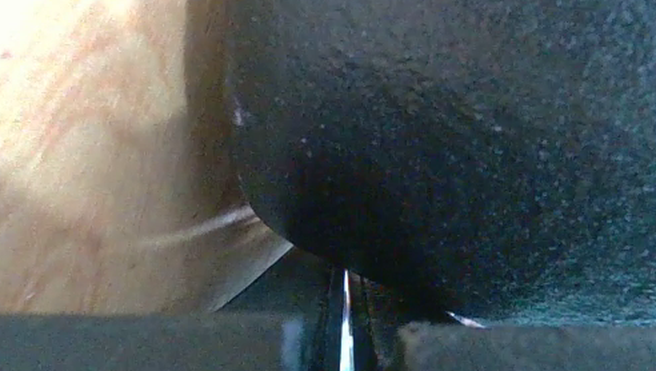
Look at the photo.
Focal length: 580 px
distance from the vase located at (575, 60) to the surface at (236, 330): 2 inches
Euclidean distance the surface at (531, 31) to the surface at (376, 286): 2 inches
farther from camera (the surface at (236, 330) vs the surface at (543, 36)): the surface at (543, 36)
distance camera to the surface at (510, 122): 3 inches
the surface at (376, 286) distance from lens: 4 inches
